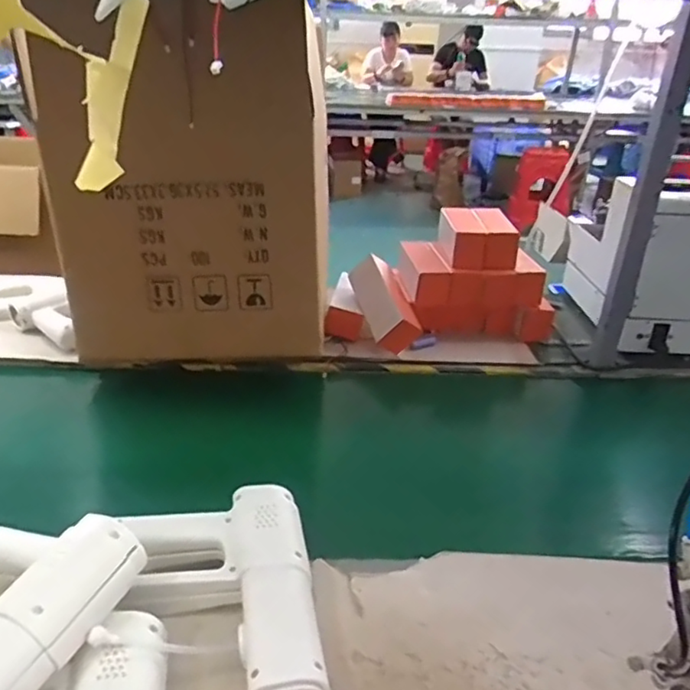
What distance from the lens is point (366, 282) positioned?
1081 millimetres

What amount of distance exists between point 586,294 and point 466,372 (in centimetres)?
38.9

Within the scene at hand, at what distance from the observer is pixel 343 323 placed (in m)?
1.065

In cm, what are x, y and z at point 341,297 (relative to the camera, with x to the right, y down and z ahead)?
(-0.6, -8.8, 111.9)

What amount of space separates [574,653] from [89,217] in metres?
0.762

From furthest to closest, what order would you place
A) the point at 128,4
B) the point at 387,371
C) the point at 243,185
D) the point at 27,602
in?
the point at 387,371 → the point at 243,185 → the point at 27,602 → the point at 128,4

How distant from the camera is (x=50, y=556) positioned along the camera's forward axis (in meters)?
0.482

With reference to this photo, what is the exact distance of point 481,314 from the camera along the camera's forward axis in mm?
1124

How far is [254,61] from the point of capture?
2.439ft

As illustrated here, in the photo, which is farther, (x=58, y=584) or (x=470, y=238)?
(x=470, y=238)

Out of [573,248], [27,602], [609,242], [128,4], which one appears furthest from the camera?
[573,248]

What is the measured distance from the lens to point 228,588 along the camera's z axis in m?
0.551

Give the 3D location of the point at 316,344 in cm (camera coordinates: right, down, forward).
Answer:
(-4.4, -0.1, 92.8)

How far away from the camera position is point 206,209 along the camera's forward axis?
831 millimetres

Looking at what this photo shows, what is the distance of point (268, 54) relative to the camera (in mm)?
742

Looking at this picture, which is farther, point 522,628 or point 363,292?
point 363,292

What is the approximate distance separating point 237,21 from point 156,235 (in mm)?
295

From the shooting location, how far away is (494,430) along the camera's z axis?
1073 mm

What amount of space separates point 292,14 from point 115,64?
1.317 ft

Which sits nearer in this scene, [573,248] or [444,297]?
[444,297]

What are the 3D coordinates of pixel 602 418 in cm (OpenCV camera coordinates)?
(44.1, 12.5, 104.0)

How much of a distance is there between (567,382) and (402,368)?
11.03 inches

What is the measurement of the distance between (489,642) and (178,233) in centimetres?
62.9
